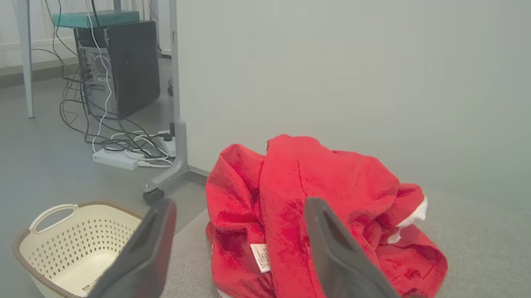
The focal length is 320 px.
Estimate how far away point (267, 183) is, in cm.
29.7
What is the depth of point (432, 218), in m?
0.402
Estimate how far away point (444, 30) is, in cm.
62.3
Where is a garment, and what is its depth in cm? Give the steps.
Location: (261, 187)
Edges: (213, 274), (426, 204)
Size in the image = √((426 - 213)² + (274 - 204)²) = 224 px
True size ≈ 21.8 cm
Distance = focal length × true size / size in the image = 320 × 21.8 / 224 = 31.1 cm
